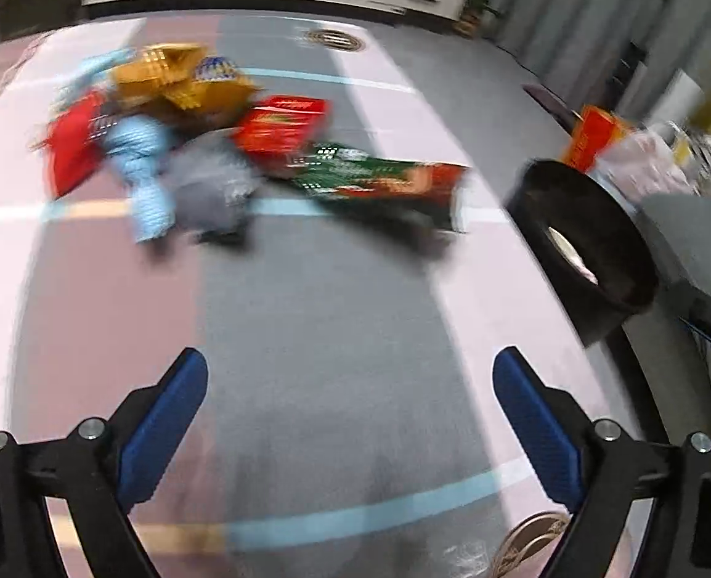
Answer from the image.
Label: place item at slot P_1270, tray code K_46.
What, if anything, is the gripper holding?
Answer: Nothing; it is empty.
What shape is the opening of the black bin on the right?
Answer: The opening of the bin is round.
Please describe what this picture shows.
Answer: An open gripper with blue pads is positioned over a striped surface, with a group of colourful wrapped items towards the back and a black bin on the right.
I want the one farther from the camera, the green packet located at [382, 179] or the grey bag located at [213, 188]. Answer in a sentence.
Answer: The green packet is the more distant one.
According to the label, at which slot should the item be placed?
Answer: P_1270
